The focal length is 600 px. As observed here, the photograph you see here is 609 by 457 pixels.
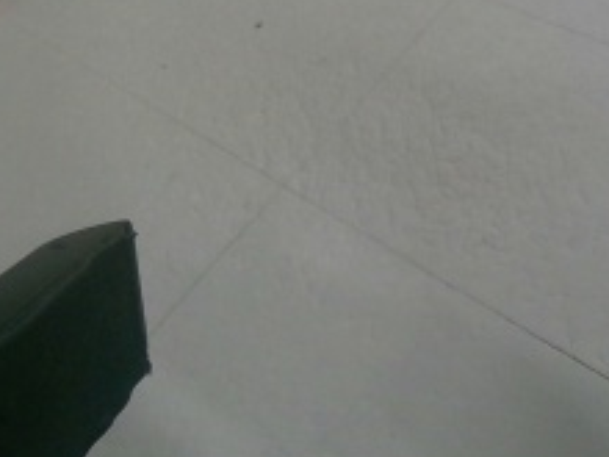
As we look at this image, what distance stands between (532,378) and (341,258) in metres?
0.055

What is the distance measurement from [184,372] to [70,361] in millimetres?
77

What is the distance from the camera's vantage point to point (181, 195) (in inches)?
7.06

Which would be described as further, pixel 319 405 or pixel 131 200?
pixel 131 200

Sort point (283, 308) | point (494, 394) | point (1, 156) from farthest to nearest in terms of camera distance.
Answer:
1. point (1, 156)
2. point (283, 308)
3. point (494, 394)

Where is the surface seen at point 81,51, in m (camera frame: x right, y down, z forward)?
(-0.077, -0.062, 0.218)

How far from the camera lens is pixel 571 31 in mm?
177

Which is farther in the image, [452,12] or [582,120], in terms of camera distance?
[452,12]

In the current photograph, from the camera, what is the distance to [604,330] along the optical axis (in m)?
0.134

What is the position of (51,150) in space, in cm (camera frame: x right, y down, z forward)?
(-7.8, -2.5, 19.9)

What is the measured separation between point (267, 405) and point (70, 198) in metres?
0.089

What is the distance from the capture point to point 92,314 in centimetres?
8.3

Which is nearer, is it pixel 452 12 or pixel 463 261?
pixel 463 261

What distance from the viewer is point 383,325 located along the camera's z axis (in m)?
0.147

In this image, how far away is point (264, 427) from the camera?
14.2cm

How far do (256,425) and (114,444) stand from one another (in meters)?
0.034

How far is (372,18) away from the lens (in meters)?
0.198

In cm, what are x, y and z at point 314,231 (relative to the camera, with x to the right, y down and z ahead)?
(0.3, 0.1, 16.4)

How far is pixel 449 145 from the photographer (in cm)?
16.7

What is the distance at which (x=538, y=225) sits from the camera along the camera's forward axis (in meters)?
0.150

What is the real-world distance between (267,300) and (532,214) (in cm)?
7.2

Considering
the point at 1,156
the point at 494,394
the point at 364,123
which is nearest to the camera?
the point at 494,394

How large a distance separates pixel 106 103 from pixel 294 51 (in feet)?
0.208
